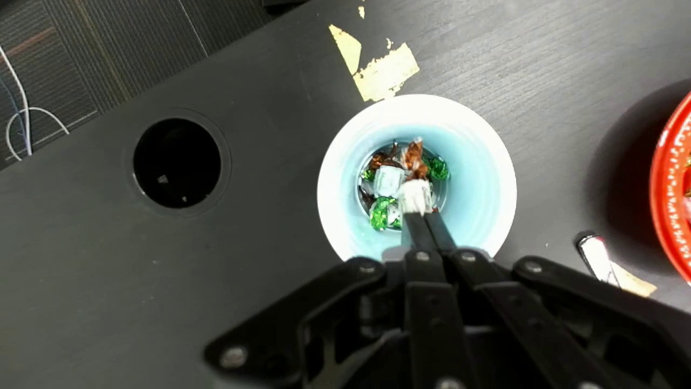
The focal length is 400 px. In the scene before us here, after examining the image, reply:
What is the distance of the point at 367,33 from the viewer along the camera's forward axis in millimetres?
306

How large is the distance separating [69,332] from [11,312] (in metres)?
0.053

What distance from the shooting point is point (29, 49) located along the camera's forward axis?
3.654 ft

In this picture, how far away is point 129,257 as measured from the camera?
329 millimetres

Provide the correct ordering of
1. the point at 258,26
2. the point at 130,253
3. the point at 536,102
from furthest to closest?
the point at 258,26 > the point at 130,253 > the point at 536,102

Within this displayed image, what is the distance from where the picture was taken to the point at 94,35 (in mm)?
1099

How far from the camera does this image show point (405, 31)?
305 millimetres

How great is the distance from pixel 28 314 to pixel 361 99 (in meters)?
0.334

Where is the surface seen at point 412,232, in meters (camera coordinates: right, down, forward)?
(0.024, 0.014, 0.149)

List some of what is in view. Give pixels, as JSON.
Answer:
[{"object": "white sweet", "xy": [416, 194]}]

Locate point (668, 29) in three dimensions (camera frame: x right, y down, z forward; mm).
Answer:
(236, -123, 294)

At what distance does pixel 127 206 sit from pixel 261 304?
13.6 centimetres

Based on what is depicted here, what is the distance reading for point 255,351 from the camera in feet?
0.286

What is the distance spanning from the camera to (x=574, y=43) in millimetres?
298

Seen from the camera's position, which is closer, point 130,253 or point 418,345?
point 418,345

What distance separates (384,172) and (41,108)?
124.0 cm

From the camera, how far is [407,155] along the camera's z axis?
0.280 meters

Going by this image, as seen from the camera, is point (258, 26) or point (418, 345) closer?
point (418, 345)
